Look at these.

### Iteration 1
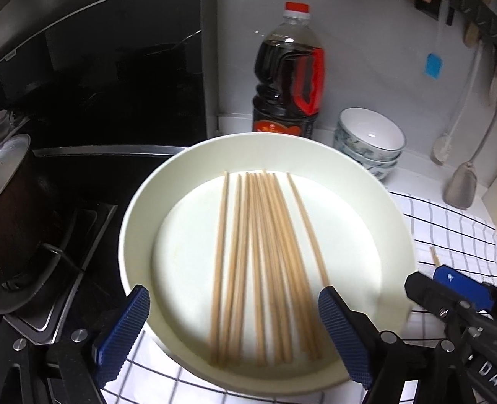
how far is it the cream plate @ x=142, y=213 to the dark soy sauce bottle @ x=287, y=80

23.9 centimeters

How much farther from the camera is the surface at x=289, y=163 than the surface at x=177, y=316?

13.2 centimeters


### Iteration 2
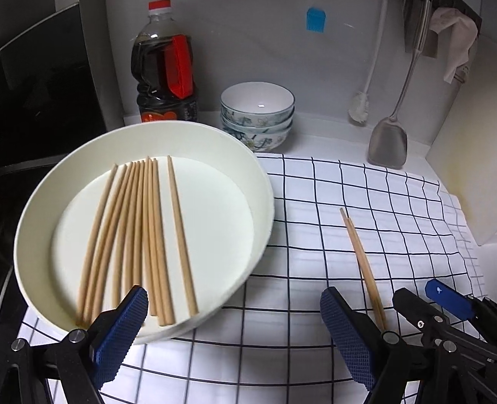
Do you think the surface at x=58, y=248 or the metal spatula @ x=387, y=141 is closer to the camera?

the surface at x=58, y=248

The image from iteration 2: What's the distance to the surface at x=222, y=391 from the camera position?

15.9 centimeters

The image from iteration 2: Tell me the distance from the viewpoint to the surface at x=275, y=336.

20.2 centimeters

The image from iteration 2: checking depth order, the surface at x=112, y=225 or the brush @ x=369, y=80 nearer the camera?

the surface at x=112, y=225

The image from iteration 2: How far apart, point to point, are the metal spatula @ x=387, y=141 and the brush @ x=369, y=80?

12.4 centimeters

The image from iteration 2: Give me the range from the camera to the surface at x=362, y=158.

43.1 centimeters

